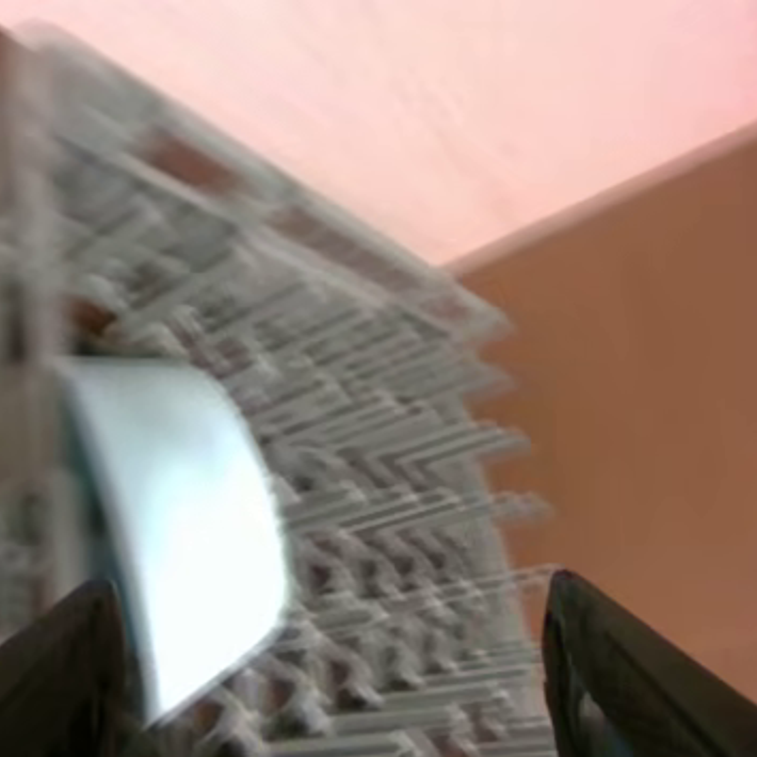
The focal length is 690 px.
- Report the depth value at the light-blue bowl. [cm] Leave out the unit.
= 18.8
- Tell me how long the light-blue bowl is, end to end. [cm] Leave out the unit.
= 10.0
